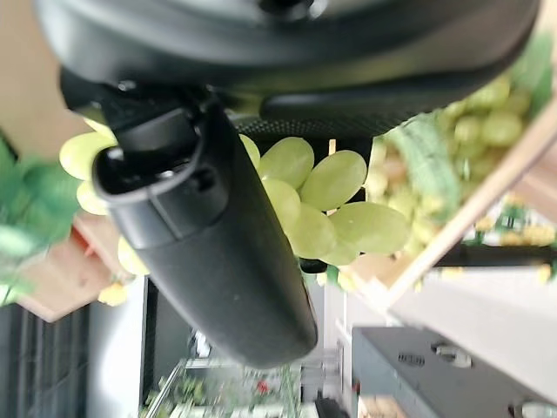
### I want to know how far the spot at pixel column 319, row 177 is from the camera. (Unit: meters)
Approx. 0.116 meters

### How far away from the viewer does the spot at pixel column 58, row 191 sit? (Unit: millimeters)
Approx. 153 millimeters

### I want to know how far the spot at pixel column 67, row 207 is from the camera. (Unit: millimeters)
Approx. 157 millimeters

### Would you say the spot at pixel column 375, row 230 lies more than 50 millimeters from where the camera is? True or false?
True

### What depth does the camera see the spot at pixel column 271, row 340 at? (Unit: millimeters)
Approx. 71 millimeters

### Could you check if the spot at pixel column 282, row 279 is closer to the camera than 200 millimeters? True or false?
True

